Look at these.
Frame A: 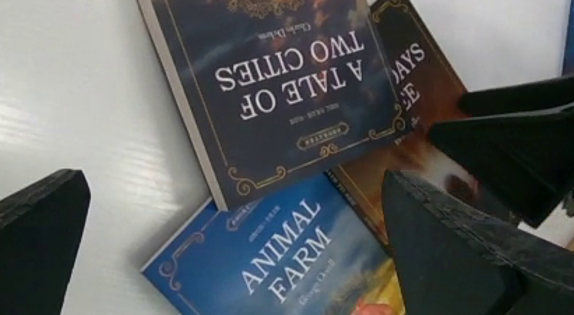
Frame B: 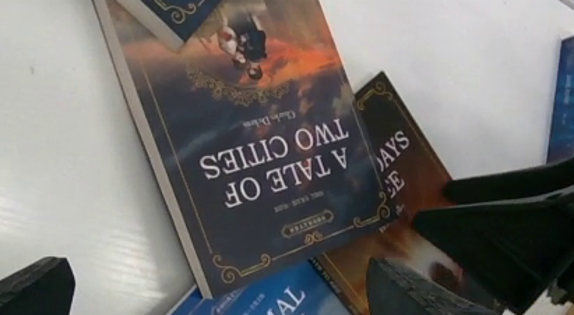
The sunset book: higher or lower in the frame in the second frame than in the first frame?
Lower

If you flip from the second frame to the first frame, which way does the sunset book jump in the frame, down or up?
Up

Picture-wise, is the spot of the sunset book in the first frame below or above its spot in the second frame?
Above

